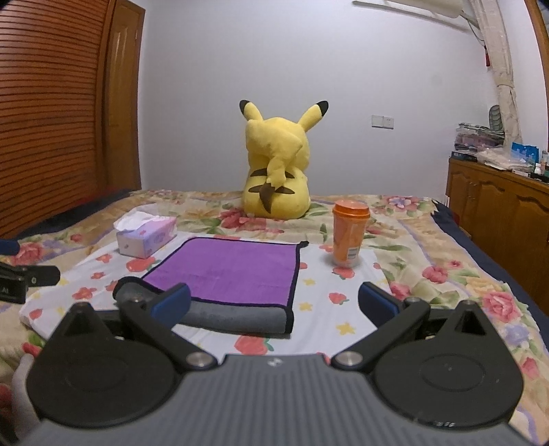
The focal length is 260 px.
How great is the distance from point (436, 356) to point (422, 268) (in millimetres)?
604

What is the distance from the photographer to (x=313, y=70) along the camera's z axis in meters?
1.57

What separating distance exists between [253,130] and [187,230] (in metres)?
0.39

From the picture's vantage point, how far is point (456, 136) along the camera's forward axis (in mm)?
1506

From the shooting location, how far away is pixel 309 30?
1454 mm

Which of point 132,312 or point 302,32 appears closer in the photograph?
point 132,312

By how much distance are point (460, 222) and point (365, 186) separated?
2.549ft

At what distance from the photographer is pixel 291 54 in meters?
1.54

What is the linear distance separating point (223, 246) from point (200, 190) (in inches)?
58.20

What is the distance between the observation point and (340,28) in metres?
1.42

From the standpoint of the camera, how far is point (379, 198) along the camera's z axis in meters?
1.08

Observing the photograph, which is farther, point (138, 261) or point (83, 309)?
point (138, 261)

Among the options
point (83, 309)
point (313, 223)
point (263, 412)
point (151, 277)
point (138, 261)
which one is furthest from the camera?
point (313, 223)

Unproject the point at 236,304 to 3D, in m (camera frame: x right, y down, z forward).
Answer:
(-0.064, 0.125, 0.389)

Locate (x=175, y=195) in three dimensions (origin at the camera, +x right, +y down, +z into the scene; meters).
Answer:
(-0.475, -0.141, 1.122)

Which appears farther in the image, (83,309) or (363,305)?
(363,305)

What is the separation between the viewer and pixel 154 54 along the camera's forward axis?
1.61 m

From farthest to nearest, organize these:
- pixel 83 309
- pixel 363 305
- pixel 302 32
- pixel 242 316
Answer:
1. pixel 302 32
2. pixel 242 316
3. pixel 363 305
4. pixel 83 309

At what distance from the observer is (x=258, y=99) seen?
1.69 metres

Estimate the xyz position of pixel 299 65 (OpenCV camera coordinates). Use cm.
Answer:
(16.2, -115.2, 156.5)

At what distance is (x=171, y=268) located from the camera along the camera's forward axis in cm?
49.6

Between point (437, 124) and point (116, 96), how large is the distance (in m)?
2.46

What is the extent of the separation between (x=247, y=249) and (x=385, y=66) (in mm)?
1727
